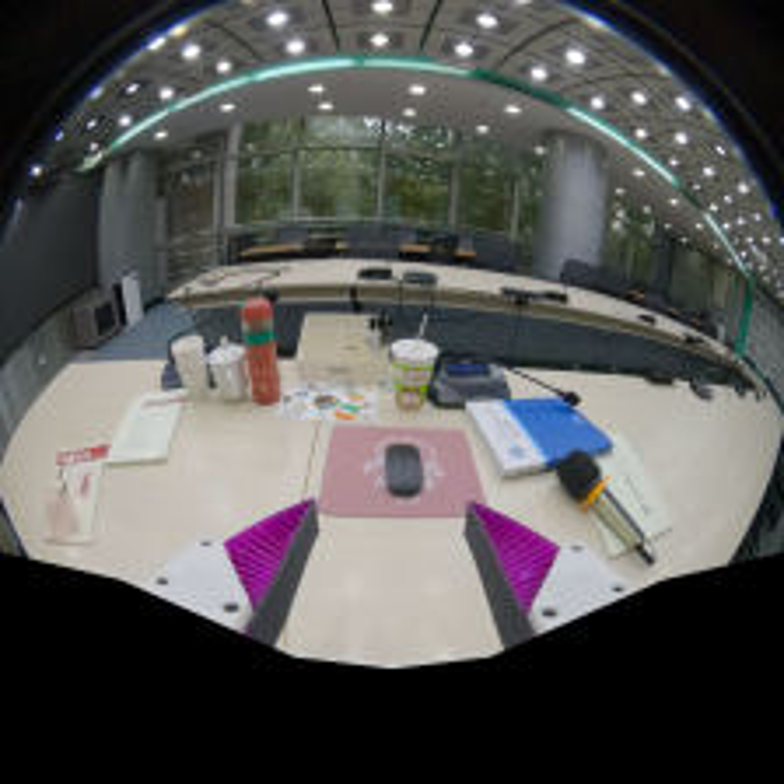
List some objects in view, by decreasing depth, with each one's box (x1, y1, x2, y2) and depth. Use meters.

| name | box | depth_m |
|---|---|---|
| black microphone | [500, 287, 570, 304] | 1.701 |
| beige storage box | [294, 312, 388, 385] | 0.751 |
| colorful sticker sheet | [276, 382, 378, 424] | 0.655 |
| white paper cup | [392, 340, 438, 410] | 0.569 |
| white ceramic mug | [210, 336, 248, 402] | 0.566 |
| blue book | [466, 399, 612, 476] | 0.558 |
| white paper cup | [172, 336, 210, 402] | 0.536 |
| red thermos bottle | [242, 298, 280, 406] | 0.532 |
| white paper booklet | [105, 388, 186, 462] | 0.508 |
| red mouse pad | [318, 427, 483, 518] | 0.482 |
| black computer mouse | [385, 444, 424, 497] | 0.469 |
| black conference microphone | [556, 452, 658, 567] | 0.425 |

